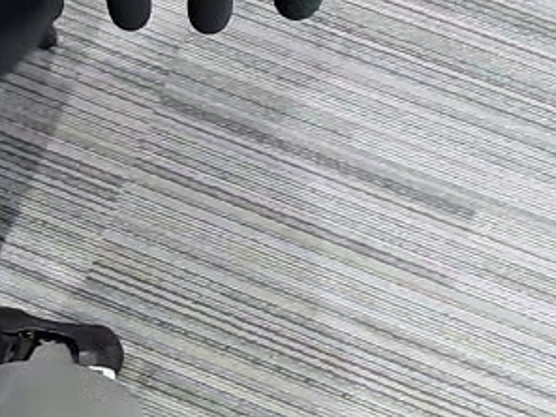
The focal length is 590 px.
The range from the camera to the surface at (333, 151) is 22.4 inches.
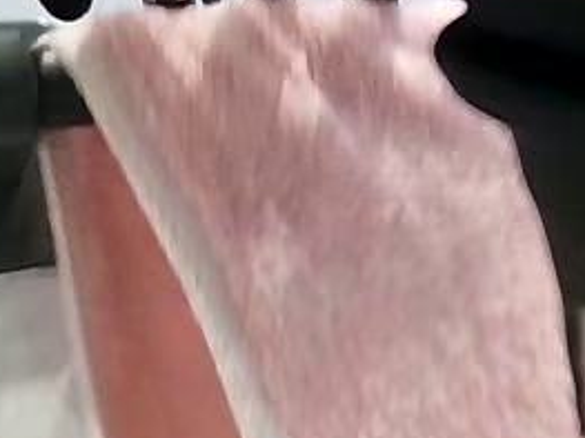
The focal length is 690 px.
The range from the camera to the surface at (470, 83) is 2.8 inches.
